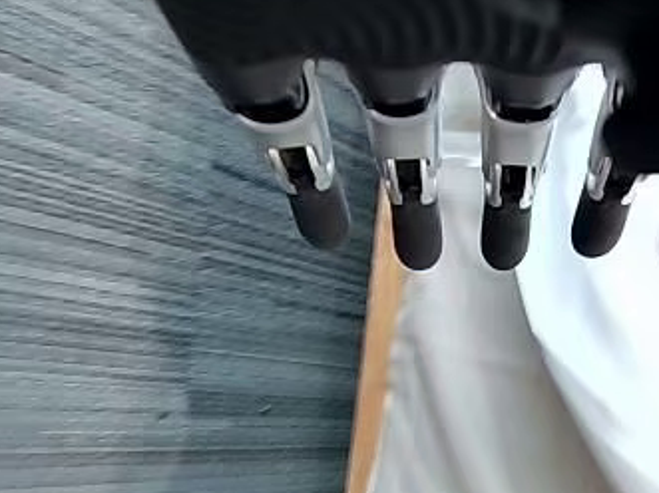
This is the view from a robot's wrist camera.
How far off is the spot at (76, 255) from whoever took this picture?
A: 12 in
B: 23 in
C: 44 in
B: 23 in
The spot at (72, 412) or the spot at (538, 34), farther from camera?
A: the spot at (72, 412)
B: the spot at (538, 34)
A: the spot at (72, 412)
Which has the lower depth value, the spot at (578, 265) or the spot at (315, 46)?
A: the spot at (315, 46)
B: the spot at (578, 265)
A: the spot at (315, 46)
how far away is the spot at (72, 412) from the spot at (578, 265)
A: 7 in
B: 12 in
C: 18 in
C: 18 in
